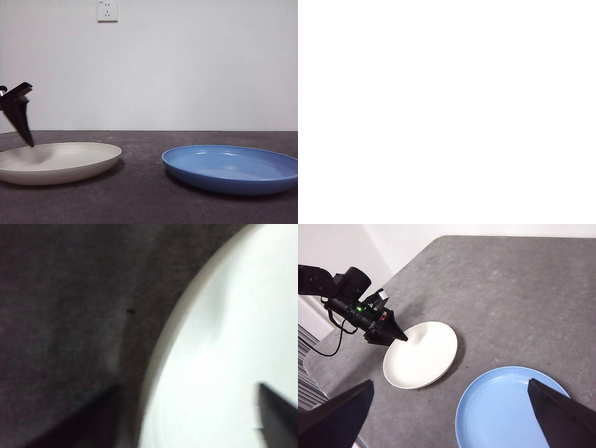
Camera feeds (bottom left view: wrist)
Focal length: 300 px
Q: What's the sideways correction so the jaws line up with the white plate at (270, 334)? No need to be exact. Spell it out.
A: right two inches
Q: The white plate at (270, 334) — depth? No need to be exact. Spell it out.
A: seven inches
